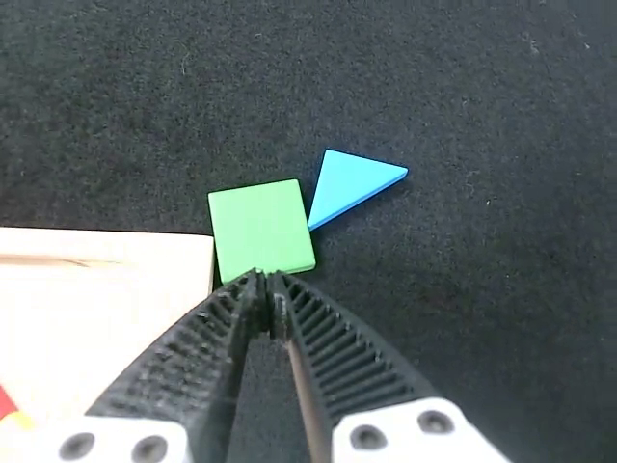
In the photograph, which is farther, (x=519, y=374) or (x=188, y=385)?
(x=519, y=374)

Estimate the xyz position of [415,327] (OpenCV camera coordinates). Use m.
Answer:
(0.043, 0.039, 0.167)

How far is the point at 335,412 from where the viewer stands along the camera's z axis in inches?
3.20

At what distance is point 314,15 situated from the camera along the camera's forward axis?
20.8 centimetres

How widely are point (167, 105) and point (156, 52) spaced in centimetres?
2.8

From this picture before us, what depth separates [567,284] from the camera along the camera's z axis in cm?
17.5

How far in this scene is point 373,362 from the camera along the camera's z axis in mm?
94

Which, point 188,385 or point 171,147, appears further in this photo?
point 171,147

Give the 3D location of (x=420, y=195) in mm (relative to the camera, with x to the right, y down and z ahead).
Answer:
(49, -12, 183)

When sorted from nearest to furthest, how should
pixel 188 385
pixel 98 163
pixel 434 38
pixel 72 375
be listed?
pixel 188 385
pixel 72 375
pixel 98 163
pixel 434 38

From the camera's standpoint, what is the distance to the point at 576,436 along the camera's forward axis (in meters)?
0.158

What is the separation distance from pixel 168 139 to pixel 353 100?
0.082m

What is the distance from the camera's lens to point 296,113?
0.192 meters

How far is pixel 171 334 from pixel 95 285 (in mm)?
79

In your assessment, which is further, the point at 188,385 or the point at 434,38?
the point at 434,38

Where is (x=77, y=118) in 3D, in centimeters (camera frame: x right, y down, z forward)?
(-9.5, -4.5, 18.6)

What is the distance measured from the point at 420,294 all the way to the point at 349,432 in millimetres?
103

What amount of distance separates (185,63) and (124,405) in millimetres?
157

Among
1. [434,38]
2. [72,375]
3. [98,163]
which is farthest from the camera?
[434,38]

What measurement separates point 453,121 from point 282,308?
126mm

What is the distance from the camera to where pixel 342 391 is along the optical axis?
0.086 meters

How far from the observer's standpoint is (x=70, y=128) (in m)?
0.184

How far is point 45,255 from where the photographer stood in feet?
0.527
